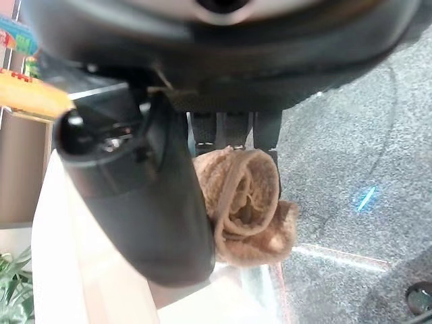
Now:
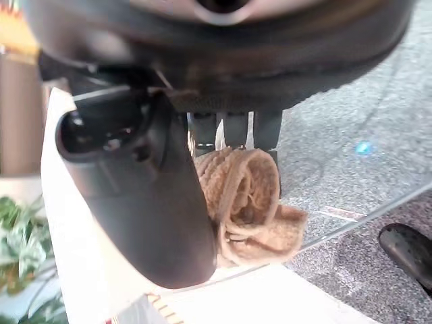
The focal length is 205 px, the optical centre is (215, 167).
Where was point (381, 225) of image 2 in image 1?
[407, 284]
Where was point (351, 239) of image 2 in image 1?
[375, 302]
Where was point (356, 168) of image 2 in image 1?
[369, 219]
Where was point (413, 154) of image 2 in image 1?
[427, 204]
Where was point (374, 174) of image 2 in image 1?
[390, 225]
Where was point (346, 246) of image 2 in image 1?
[371, 310]
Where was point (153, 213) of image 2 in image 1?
on the gripper
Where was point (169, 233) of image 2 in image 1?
on the gripper
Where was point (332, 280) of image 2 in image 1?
out of view
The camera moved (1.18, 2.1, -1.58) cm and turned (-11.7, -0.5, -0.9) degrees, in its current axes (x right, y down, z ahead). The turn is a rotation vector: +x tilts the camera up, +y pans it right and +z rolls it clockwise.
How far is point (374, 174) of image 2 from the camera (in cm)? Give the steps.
In image 1: (390, 225)
Lens distortion: small
Without the rotation = (390, 225) rotated by (11.7, 0.5, 0.9) degrees = (386, 185)
Parallax in x = 386 - 374 = 12 px
Pixels from centre = 386 - 215 = 171 px
Depth = (focal length * move right - pixels from centre * move ahead) / parallax = (205 * 1.18 - 171 * (-1.58)) / 12 = (241.9 - (-270.18)) / 12 = 512.08 / 12 = 42.7 cm
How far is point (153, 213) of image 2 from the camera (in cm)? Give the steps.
In image 1: it moves with the camera, so can't triangulate
Estimated depth ~ 7.2 cm
